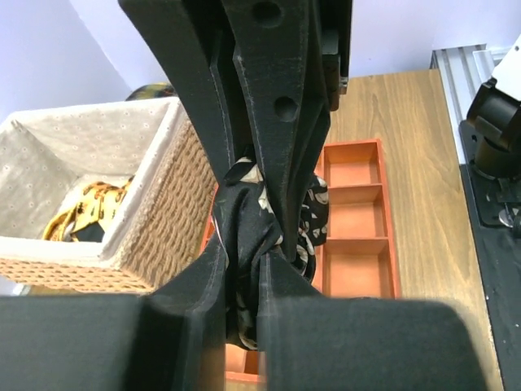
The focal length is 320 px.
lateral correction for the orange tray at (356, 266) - Right
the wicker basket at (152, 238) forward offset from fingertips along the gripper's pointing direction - 14.5 centimetres
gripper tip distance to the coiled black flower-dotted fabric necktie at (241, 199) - 3.6 centimetres
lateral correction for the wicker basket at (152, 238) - Left
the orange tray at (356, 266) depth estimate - 43.3 centimetres
